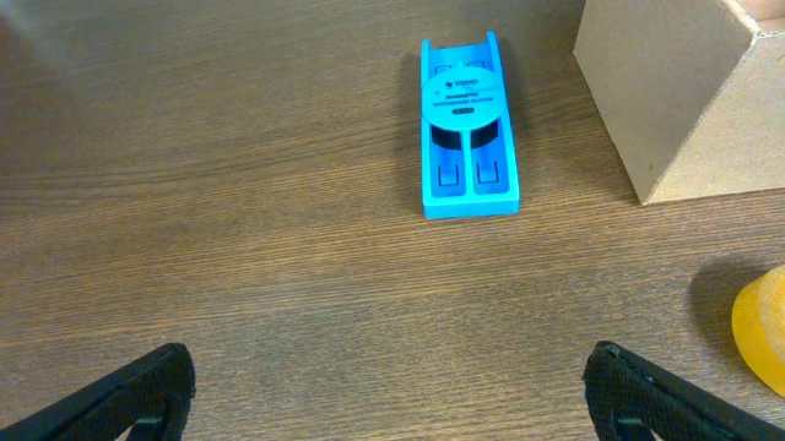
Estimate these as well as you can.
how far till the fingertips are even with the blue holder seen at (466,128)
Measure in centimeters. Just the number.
16.0
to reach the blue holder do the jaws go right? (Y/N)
Y
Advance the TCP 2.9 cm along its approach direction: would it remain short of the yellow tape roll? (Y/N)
Y
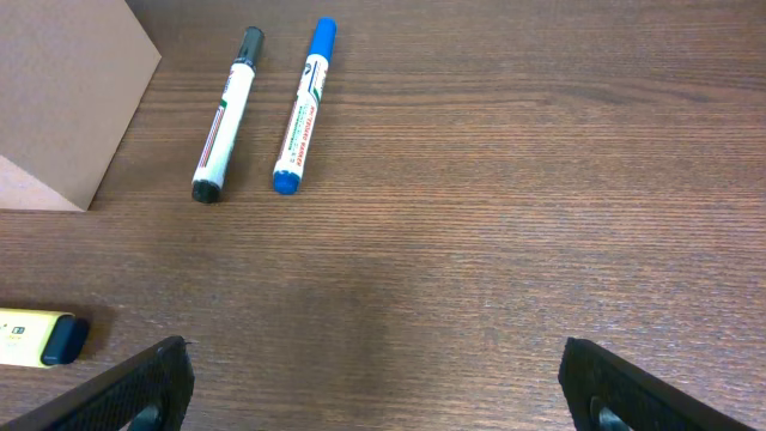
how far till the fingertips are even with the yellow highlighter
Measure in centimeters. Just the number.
6.8
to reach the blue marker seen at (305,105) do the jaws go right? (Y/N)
N
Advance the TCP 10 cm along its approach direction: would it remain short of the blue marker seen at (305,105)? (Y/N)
Y
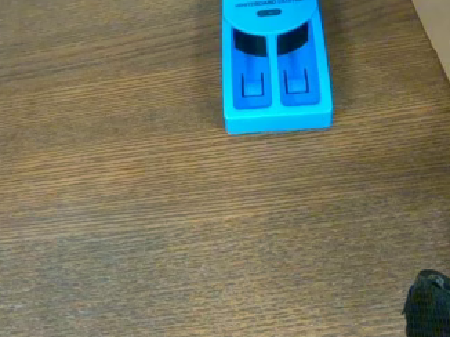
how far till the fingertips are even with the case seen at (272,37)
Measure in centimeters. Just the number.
15.8
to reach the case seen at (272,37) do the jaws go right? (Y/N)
Y
